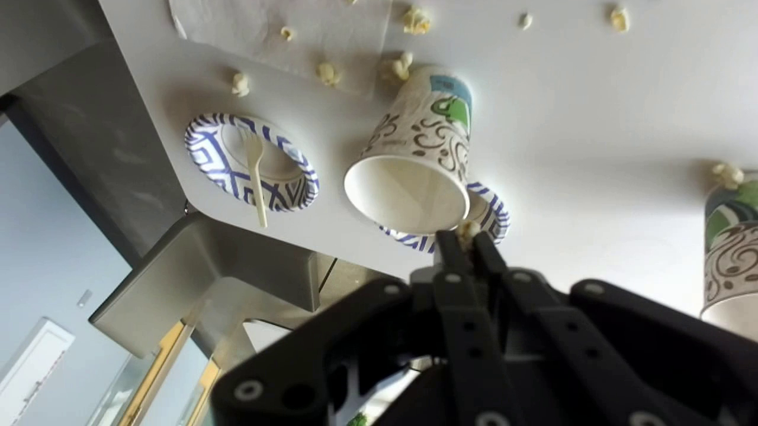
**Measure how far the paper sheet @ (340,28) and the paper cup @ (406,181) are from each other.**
about 12.9 cm

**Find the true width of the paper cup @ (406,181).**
about 7.3 cm

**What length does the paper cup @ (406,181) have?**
about 12.2 cm

